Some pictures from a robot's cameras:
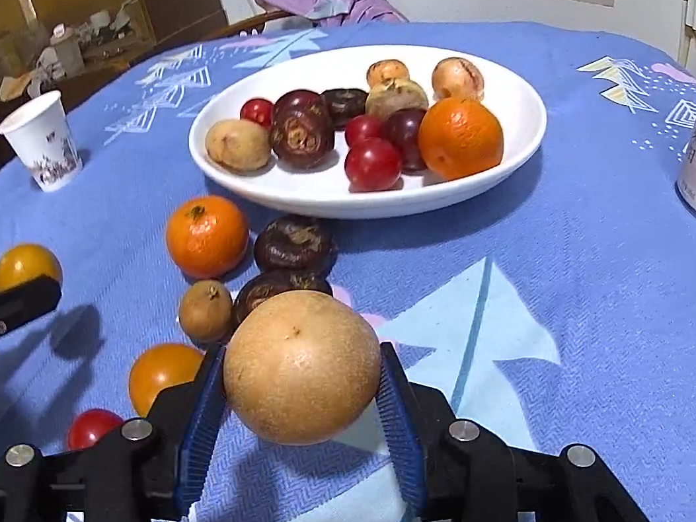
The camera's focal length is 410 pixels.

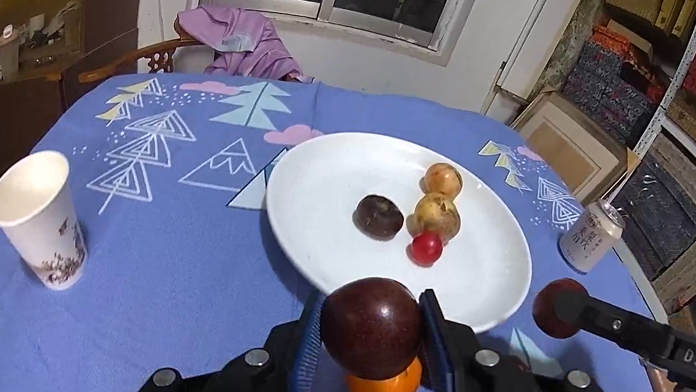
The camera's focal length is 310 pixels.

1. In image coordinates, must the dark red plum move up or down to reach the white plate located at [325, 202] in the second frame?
up
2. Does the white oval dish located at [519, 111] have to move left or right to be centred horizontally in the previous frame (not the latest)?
left
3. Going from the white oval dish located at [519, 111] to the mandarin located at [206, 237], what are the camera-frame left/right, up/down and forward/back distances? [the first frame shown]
left 20.5 centimetres, down 9.4 centimetres, back 5.4 centimetres
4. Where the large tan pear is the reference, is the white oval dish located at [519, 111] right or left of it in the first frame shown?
right
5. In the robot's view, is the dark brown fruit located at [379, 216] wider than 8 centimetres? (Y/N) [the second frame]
N
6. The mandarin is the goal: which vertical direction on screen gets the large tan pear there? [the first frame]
up
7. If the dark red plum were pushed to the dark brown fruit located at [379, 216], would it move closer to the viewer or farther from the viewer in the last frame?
farther
